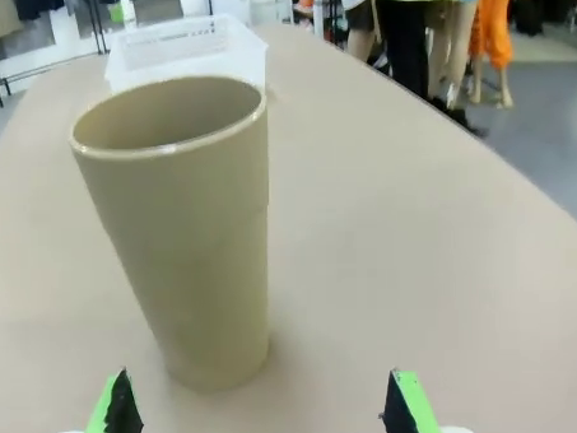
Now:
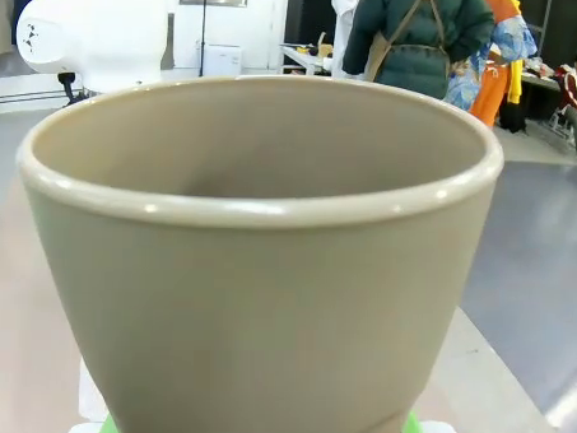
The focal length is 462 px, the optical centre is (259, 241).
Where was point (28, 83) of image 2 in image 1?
[40, 57]
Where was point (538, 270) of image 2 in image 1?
[575, 153]
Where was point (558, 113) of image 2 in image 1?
[573, 14]
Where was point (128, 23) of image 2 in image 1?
out of view
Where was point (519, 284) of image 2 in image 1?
[558, 167]
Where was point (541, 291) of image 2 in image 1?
out of view
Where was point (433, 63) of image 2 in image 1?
out of view
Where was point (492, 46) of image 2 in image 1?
out of view
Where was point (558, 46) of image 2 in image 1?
out of view
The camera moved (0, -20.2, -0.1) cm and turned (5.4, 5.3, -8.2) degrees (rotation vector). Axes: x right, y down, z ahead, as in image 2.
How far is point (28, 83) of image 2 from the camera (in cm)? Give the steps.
Match in image 1: (40, 57)
Lens distortion: too large to triangulate
Estimated depth ≈ 343.1 cm
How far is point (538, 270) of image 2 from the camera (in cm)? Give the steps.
Match in image 1: (575, 153)
Lens distortion: too large to triangulate
Estimated depth ≈ 229.1 cm
